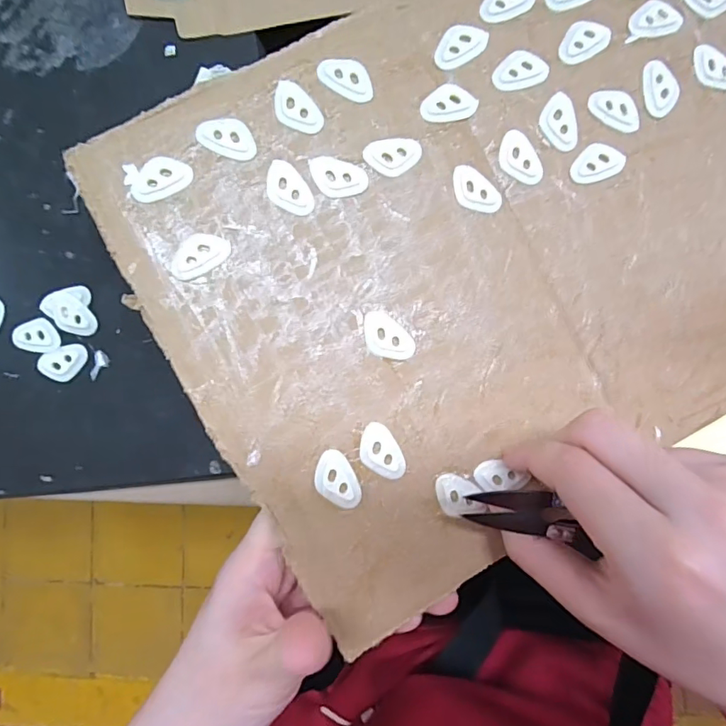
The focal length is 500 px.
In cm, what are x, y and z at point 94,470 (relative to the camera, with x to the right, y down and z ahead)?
(-13.8, 5.5, 25.8)

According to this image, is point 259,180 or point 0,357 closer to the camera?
point 259,180

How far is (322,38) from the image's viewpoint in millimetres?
224

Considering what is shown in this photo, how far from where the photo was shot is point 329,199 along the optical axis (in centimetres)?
22.3

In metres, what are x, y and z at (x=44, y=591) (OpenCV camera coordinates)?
(-0.668, 0.479, 1.054)

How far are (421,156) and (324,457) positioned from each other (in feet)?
0.464

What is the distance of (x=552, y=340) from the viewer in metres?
0.234

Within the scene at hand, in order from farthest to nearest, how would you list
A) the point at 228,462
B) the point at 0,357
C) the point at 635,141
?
the point at 0,357
the point at 635,141
the point at 228,462

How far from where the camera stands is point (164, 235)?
0.214 m

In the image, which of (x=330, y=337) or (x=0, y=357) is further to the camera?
(x=0, y=357)

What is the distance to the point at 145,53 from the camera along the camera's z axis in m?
0.259

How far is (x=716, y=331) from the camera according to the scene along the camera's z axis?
24.1 centimetres

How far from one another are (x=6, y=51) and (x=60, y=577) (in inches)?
43.11

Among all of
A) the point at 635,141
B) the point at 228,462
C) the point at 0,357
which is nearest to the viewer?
the point at 228,462

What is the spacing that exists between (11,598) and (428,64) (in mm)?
1288

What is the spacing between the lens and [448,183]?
0.755 ft

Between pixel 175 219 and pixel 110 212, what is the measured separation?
0.027 m

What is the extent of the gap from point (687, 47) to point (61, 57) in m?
0.312

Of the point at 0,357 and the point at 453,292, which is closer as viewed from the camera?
the point at 453,292

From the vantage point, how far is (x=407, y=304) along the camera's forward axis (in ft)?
0.742

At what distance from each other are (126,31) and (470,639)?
41.4cm

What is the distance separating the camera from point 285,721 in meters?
0.366

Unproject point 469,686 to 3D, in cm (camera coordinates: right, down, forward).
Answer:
(6.0, 18.2, 28.4)
